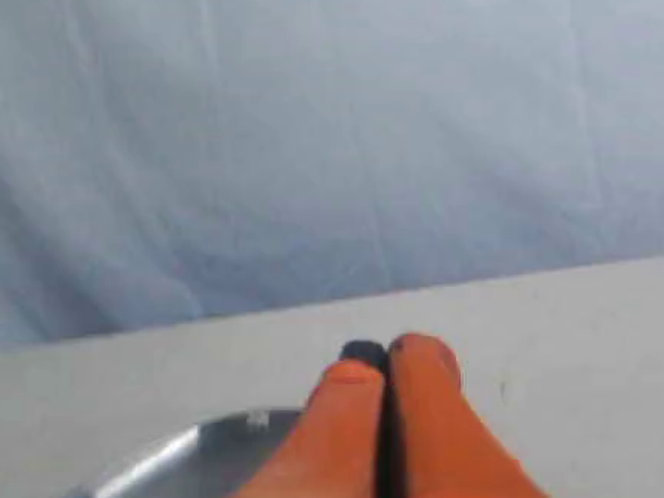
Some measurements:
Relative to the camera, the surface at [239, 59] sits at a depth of 0.821 meters.
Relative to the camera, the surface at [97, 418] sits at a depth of 0.697 meters.
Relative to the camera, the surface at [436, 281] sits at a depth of 0.869 meters.
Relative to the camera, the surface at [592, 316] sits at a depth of 0.591 meters.
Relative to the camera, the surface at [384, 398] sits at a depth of 0.097 meters.
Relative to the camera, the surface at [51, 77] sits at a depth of 0.890 meters.
